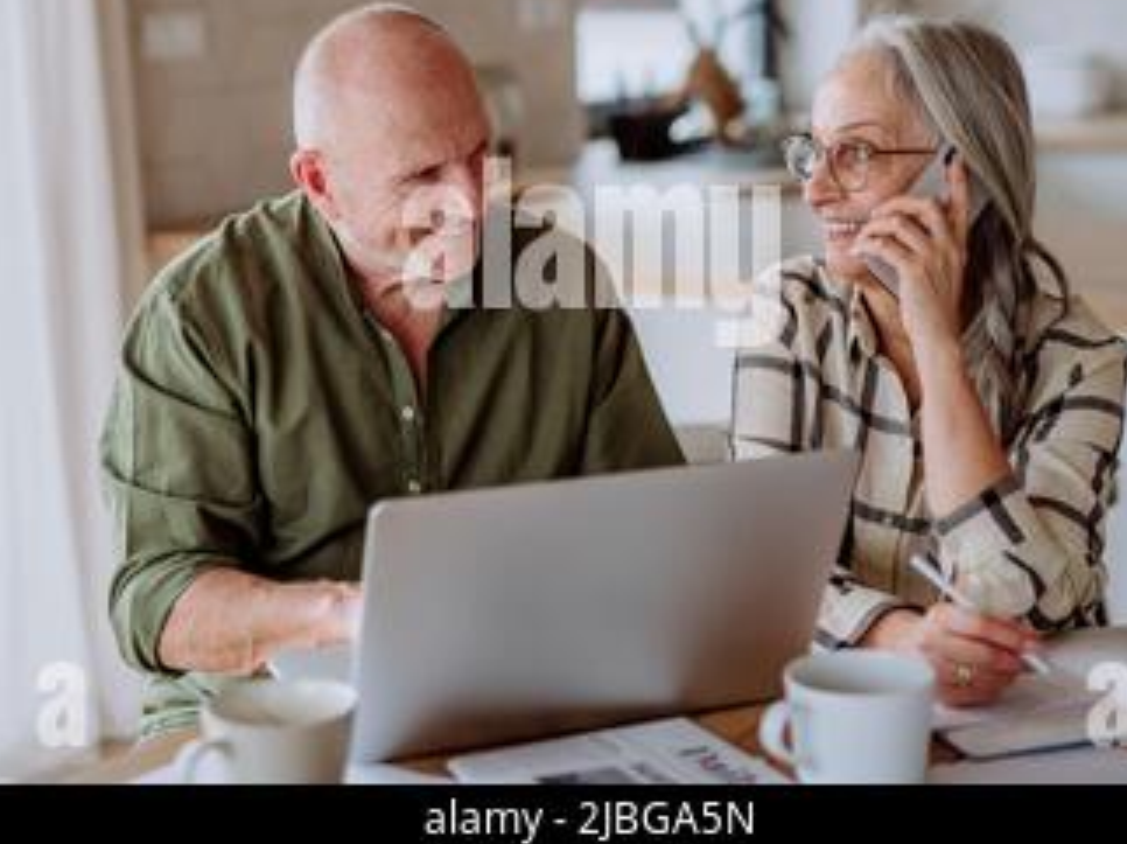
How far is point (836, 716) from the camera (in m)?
1.311
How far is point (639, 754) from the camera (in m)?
1.418
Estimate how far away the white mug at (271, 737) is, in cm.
123.6
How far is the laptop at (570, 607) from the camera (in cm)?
139.5
